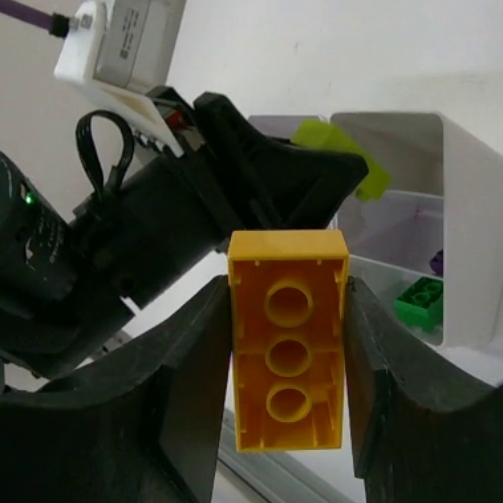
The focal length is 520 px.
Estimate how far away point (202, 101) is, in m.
0.237
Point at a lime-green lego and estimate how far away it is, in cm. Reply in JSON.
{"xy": [319, 136], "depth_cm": 31.2}
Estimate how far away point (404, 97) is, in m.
0.496
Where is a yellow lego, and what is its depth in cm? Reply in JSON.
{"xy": [287, 272], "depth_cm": 13.6}
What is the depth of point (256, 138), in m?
0.254
